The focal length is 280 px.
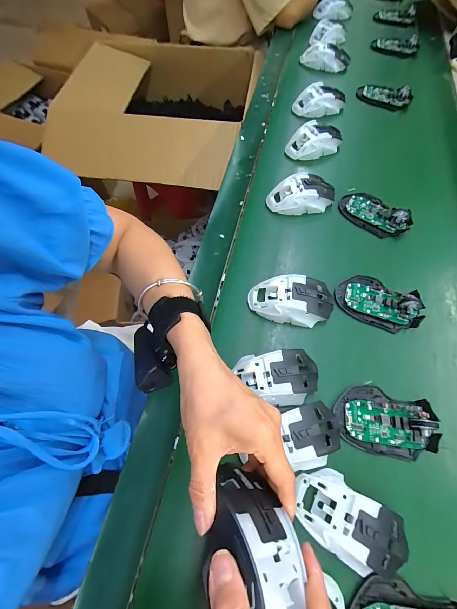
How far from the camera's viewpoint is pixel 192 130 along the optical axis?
28.08 inches

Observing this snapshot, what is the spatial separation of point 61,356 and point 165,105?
1.071 metres

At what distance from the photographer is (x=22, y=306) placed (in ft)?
0.720

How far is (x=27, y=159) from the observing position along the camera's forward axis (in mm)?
231

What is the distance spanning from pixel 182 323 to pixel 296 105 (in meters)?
0.598

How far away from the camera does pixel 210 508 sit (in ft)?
0.632

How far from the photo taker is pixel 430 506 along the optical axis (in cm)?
30.5

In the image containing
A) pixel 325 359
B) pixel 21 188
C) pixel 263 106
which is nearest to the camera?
pixel 21 188

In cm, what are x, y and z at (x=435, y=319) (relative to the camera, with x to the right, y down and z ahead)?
(29.3, 2.1, 39.0)

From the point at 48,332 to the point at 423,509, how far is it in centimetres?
43.0

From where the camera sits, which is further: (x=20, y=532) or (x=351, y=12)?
(x=351, y=12)

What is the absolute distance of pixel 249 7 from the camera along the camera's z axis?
751 millimetres

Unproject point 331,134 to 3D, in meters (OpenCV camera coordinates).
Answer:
(0.198, -0.326, 0.529)

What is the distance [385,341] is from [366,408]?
0.101 metres

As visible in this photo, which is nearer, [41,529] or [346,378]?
[41,529]

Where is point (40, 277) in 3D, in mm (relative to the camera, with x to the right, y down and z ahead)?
(-164, -24, 241)

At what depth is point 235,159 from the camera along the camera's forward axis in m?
0.536

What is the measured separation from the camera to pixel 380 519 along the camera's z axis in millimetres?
268

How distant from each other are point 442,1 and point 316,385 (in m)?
1.049

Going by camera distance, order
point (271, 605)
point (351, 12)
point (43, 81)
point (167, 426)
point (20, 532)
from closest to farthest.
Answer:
point (271, 605) → point (20, 532) → point (167, 426) → point (351, 12) → point (43, 81)

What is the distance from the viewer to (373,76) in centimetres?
70.5

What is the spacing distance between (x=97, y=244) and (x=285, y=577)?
12.11 inches
